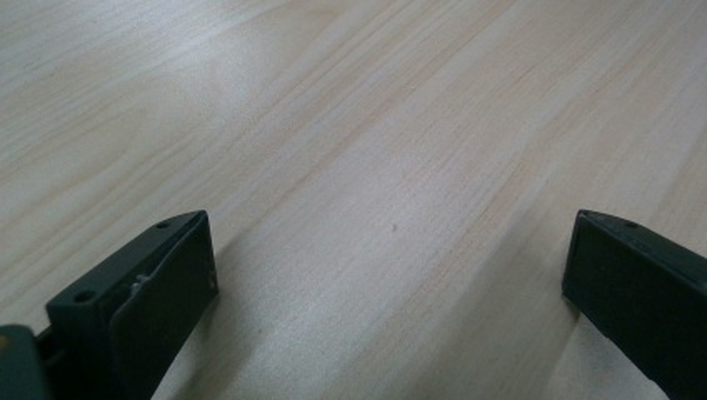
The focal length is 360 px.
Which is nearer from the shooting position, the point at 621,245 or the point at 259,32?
the point at 621,245

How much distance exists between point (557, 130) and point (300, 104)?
0.098m

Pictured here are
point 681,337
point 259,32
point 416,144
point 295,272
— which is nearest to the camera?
point 681,337

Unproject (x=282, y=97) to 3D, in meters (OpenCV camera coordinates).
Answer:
(-0.027, -0.039, 0.139)

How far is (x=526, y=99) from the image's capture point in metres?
0.142

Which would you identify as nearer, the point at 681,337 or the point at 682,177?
the point at 681,337

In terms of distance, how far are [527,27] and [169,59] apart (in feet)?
0.502

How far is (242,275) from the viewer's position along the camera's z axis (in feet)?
0.364

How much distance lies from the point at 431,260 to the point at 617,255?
50 millimetres

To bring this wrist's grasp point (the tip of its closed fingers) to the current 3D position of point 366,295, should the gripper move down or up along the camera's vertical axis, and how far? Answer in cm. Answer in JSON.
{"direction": "down", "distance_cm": 2.1}

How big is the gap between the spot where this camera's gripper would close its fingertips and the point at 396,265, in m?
0.014

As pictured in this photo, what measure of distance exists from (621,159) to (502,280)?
0.224 feet

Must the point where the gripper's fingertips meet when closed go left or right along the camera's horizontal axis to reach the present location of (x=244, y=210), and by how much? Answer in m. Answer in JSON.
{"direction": "left", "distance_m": 0.046}

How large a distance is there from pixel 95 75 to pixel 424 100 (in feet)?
0.423

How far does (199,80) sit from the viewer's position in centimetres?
14.1

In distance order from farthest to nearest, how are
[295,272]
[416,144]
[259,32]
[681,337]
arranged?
[259,32] → [416,144] → [295,272] → [681,337]

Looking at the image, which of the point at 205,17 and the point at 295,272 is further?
the point at 205,17

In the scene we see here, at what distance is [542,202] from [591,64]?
72 millimetres

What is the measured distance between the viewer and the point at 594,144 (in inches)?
5.28

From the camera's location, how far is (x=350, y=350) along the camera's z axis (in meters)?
0.103

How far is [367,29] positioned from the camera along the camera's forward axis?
15.5 centimetres

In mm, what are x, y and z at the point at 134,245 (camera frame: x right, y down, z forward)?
(-42, 9, 70)

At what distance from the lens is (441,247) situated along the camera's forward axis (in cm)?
11.6

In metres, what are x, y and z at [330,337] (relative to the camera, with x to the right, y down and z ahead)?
(-0.007, 0.040, 0.104)

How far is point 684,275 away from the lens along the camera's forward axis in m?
0.063

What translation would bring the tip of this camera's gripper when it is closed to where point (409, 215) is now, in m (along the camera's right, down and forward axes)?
(0.009, -0.002, 0.007)

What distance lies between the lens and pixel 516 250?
0.383 ft
